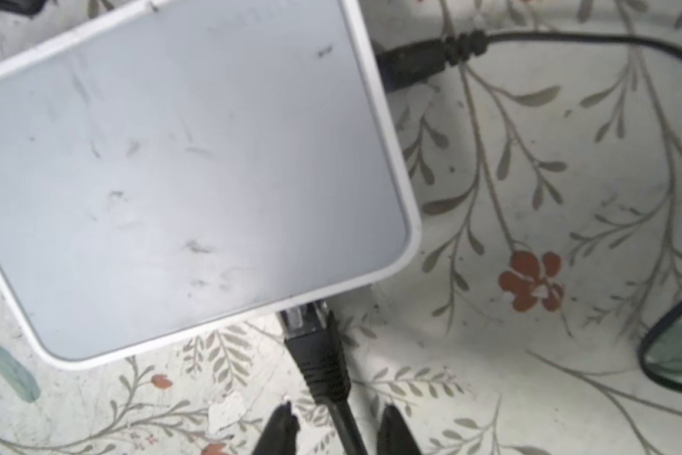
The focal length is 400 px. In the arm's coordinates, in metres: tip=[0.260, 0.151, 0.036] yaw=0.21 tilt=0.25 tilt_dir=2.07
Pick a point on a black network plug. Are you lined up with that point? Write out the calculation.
Black network plug: pixel (312, 340)
Where the gripper would land: (336, 388)
Error right in the picture ≈ -0.006 m
Error up in the picture ≈ 0.014 m
Picture right, in the arm's axes = (cos(yaw), sin(yaw)) = (cos(0.21), sin(0.21)) = (0.978, 0.208)
Picture up, in the arm's axes = (-sin(yaw), cos(yaw)) = (-0.208, 0.978)
Move = error right * picture right + error up * picture up = -0.006 * (0.978, 0.208) + 0.014 * (-0.208, 0.978) = (-0.009, 0.012) m
Goal = tip + move = (0.260, 0.151) + (-0.009, 0.012) = (0.251, 0.163) m
Length of the move = sqrt((-0.009)^2 + 0.012^2) = 0.015 m
Lined up (within 0.02 m)? 0.015 < 0.02, so yes
